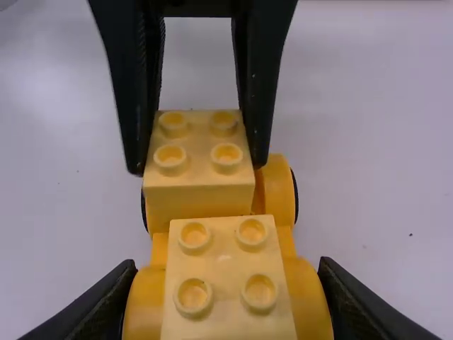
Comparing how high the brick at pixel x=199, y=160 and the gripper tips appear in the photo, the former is higher.
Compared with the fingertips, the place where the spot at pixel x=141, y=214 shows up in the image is higher.
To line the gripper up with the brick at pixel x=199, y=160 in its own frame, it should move 0.009 meters left and 0.039 meters up.
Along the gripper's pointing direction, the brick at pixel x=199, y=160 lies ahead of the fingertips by 0.008 meters.
